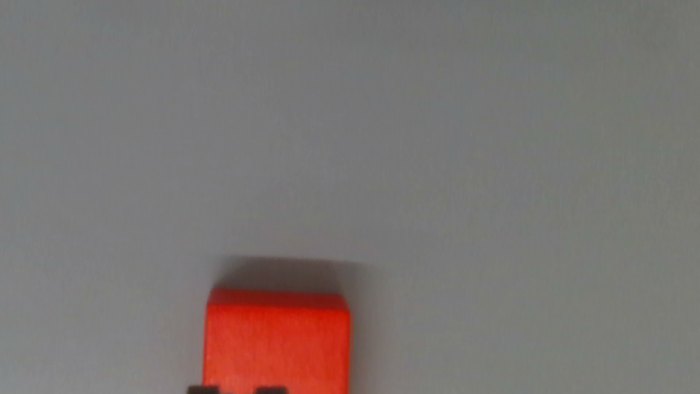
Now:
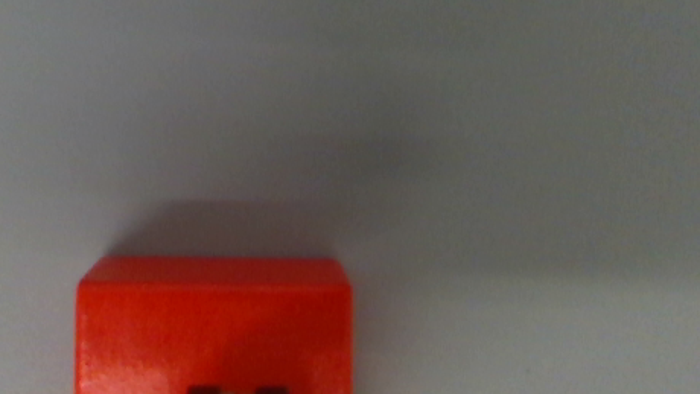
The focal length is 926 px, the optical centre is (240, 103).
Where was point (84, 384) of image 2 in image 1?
[207, 364]
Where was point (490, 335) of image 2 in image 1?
[425, 341]
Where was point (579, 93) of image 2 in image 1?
[477, 209]
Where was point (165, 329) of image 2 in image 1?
[251, 332]
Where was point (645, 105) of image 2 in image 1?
[514, 217]
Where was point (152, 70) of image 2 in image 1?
[243, 188]
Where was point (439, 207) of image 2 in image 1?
[399, 269]
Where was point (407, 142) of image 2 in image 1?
[382, 232]
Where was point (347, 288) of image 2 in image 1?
[347, 313]
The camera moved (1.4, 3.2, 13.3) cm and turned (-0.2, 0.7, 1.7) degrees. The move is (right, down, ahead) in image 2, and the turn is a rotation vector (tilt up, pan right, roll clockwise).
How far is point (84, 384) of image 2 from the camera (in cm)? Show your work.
In image 1: (207, 364)
Lens distortion: small
Corrected for the turn = (207, 364) rotated by (0.2, -0.7, -1.7) degrees = (203, 362)
Disparity in x = 203 - 84 = 119 px
Pixels from centre = 203 - 240 = -37 px
Depth = (focal length * move right - pixels from centre * move ahead) / disparity = (926 * 1.4 - (-37) * 13.3) / 119 = (1296.4 - (-492.1)) / 119 = 1788.5 / 119 = 15.0 cm
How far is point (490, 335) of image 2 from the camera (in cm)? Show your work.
In image 1: (425, 341)
Lens distortion: small
Corrected for the turn = (425, 341) rotated by (0.2, -0.7, -1.7) degrees = (420, 332)
Disparity in x = 420 - 490 = -70 px
Pixels from centre = 420 - 240 = 180 px
Depth = (focal length * move right - pixels from centre * move ahead) / disparity = (926 * 1.4 - 180 * 13.3) / (-70) = (1296.4 - 2394) / (-70) = -1097.6 / (-70) = 15.7 cm
